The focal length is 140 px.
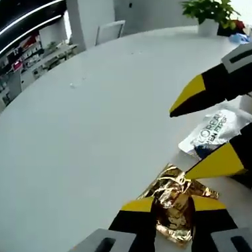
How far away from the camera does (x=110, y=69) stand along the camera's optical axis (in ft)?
1.285

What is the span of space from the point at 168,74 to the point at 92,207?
0.949ft

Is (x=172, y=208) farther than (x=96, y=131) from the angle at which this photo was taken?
No

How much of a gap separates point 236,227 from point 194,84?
11.1 cm

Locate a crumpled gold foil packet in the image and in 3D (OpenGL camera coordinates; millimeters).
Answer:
(175, 197), at (43, -66, -113)

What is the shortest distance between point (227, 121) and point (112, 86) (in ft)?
0.772

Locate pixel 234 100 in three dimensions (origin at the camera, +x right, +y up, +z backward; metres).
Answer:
(0.178, 0.048, -0.183)

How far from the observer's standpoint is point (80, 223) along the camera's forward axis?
12.0 centimetres

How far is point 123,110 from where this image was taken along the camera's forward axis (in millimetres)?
229

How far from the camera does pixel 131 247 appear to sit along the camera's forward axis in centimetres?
4.7

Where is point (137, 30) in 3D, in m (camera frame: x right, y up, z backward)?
(0.078, 2.044, -2.524)

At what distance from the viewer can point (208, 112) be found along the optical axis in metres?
0.178

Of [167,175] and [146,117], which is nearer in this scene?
[167,175]

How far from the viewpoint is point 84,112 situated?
0.257m

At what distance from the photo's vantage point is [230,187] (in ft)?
0.326

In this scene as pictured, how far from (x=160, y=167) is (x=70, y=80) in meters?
0.417

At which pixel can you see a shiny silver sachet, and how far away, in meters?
(217, 128), 0.152 meters

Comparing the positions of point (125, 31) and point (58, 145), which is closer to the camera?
point (58, 145)

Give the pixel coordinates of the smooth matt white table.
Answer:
(87,127)

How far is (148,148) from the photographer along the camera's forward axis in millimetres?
164
